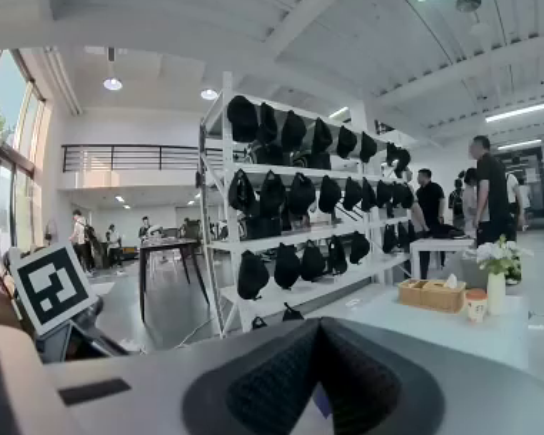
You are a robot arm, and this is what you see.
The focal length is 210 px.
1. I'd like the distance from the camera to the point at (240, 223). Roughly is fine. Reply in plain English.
The distance from the camera to the point at (240, 223) is 135 centimetres.
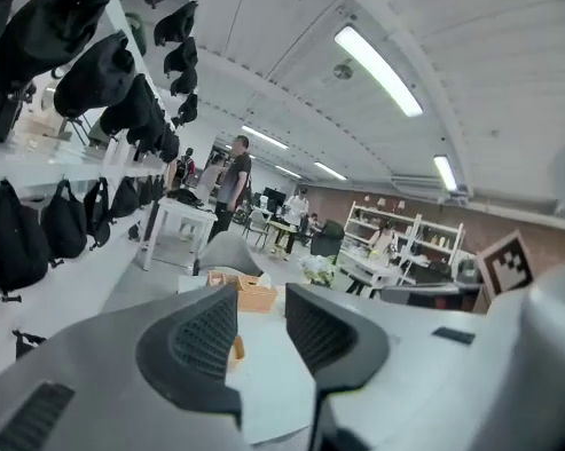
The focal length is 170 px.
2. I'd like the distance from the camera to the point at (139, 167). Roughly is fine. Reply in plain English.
The distance from the camera to the point at (139, 167) is 86 centimetres.
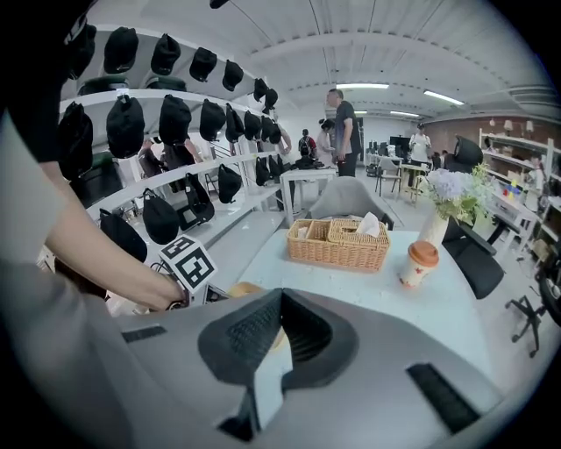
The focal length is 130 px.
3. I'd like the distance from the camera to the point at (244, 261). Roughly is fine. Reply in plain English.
The distance from the camera to the point at (244, 261) is 116 centimetres.
